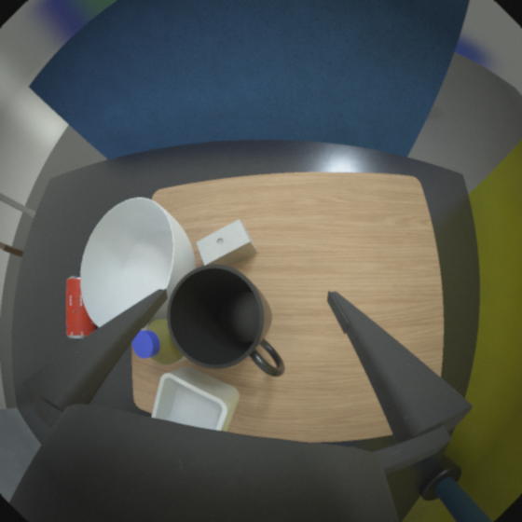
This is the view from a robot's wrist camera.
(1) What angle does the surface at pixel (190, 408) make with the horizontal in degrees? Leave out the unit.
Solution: 0
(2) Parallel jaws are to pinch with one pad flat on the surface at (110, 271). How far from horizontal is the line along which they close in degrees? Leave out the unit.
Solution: 16
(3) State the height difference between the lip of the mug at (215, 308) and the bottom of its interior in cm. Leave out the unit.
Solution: 11.8
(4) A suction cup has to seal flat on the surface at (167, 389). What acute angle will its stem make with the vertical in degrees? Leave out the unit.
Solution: 90
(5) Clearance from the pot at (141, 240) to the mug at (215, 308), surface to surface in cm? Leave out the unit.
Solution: 2.8
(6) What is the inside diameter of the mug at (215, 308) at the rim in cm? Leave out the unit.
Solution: 8.9
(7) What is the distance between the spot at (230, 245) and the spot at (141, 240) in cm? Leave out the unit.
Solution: 20.9
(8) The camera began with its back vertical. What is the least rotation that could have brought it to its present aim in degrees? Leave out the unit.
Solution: 72
